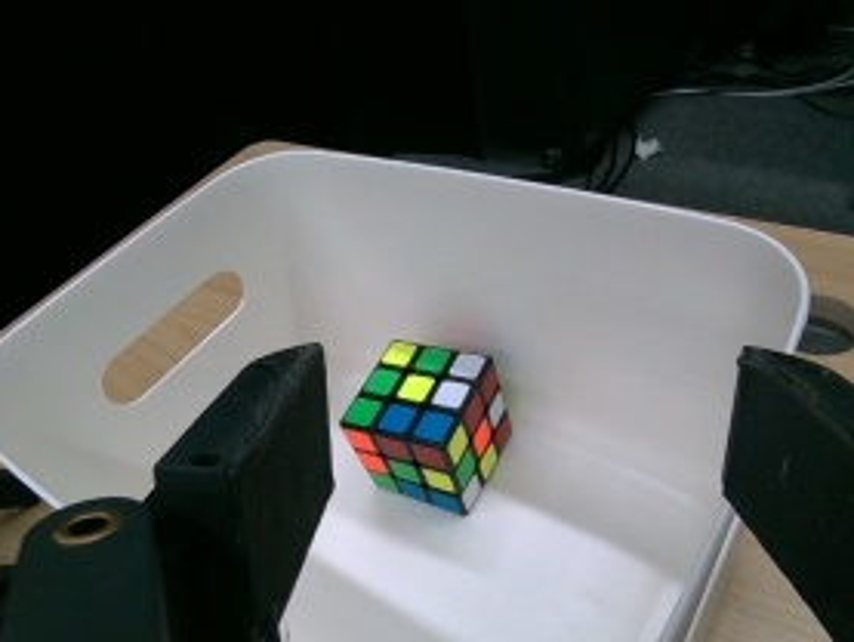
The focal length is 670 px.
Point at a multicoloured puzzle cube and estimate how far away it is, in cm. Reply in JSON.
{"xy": [427, 421], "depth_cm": 29.6}
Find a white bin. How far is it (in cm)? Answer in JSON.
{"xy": [500, 625], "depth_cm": 29.0}
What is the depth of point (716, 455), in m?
0.292
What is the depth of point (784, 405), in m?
0.085
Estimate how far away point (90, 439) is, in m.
0.288
